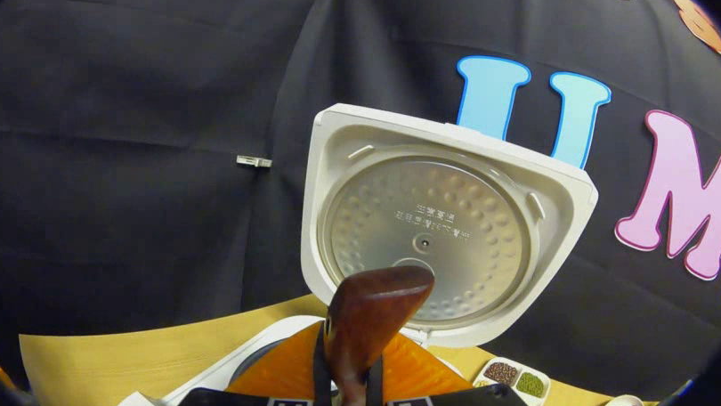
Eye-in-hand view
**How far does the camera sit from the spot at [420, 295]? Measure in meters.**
0.085

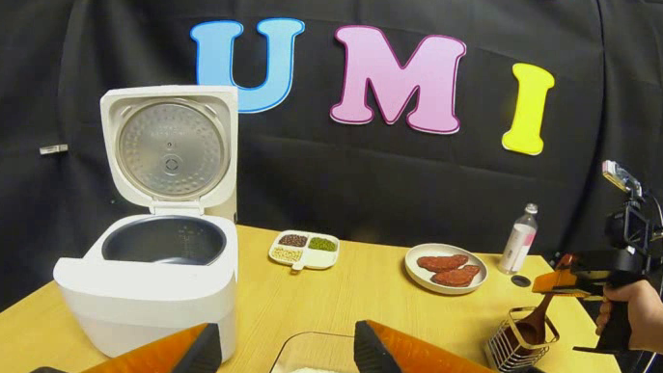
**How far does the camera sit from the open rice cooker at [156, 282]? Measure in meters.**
0.273

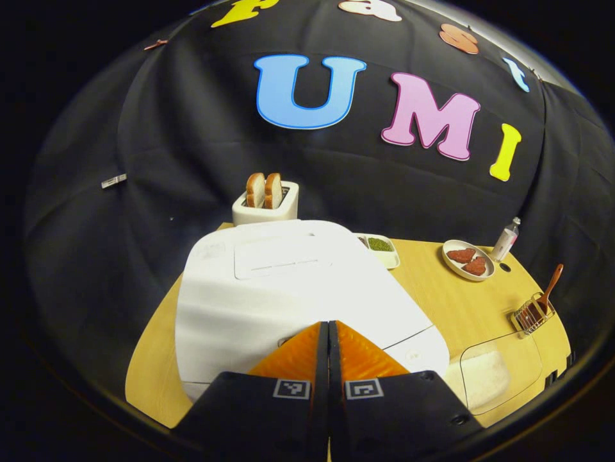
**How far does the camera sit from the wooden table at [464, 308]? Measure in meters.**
0.368

